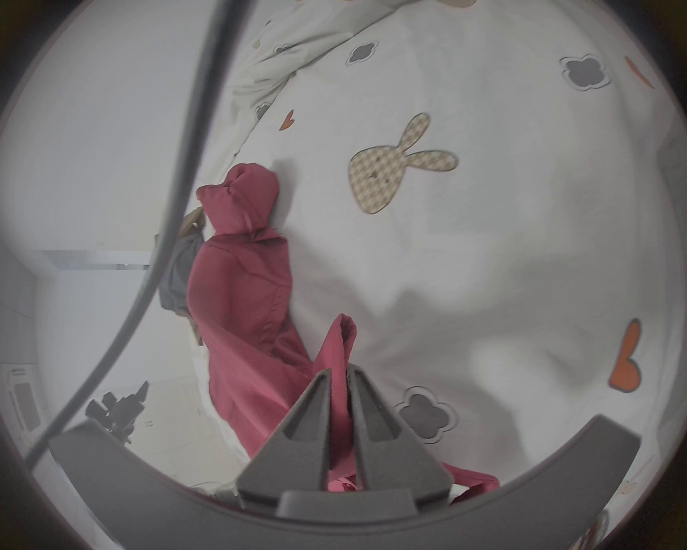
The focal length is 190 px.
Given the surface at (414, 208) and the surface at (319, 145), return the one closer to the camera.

The surface at (414, 208).

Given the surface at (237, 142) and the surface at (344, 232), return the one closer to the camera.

The surface at (344, 232).

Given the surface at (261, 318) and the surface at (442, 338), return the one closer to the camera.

The surface at (442, 338).

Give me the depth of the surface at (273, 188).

About 20.9 cm.

